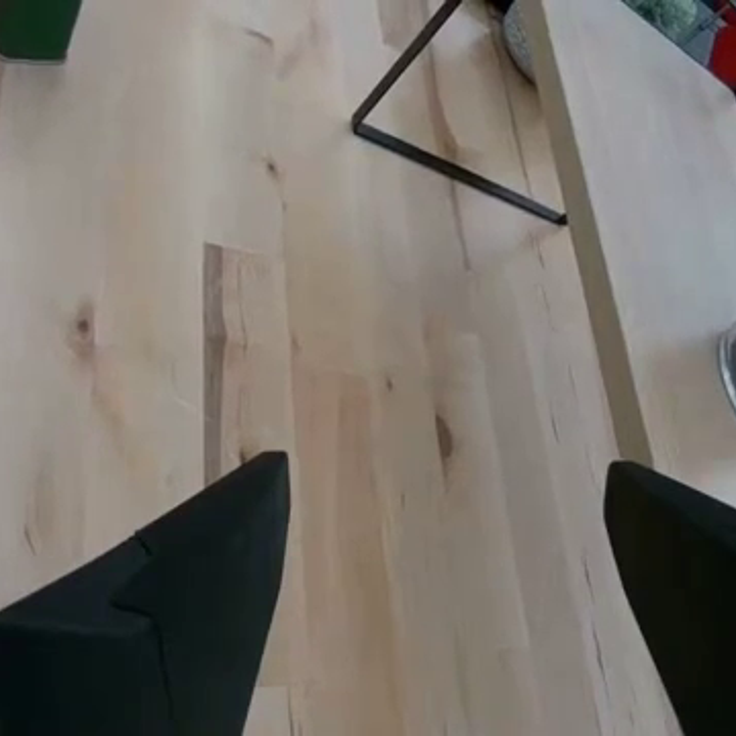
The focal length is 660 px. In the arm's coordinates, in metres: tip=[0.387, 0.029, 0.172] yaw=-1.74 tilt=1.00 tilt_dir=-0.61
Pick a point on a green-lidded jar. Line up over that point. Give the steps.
Green-lidded jar: pixel (25, 39)
Spot straight below the gripper: (144, 620)
Offset right in the picture ≈ -0.098 m
Offset up in the picture ≈ 0.226 m
Picture right, in the arm's axes = (cos(yaw), sin(yaw)) = (cos(-1.74), sin(-1.74)) = (-0.168, -0.986)
Picture up, in the arm's axes = (-sin(yaw), cos(yaw)) = (0.986, -0.168)
Move = offset right × picture right + offset up × picture up = -0.098 × (-0.168, -0.986) + 0.226 × (0.986, -0.168) = (0.239, 0.059) m
New position = tip + move = (0.387, 0.029) + (0.239, 0.059) = (0.626, 0.088) m
Distance to move = √(0.239² + 0.059²) = 0.246 m
Lined up before the move (within 0.02 m)? 0.246 ≥ 0.02, so no
